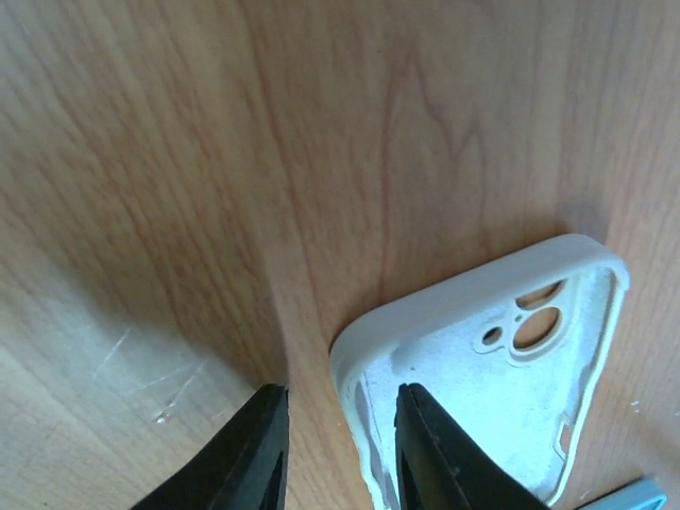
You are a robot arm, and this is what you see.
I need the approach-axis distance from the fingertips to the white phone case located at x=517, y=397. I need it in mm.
About 32 millimetres, forward only.

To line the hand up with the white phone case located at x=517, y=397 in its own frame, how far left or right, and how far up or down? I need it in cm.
Move 5.7 centimetres to the right and 2.7 centimetres down.

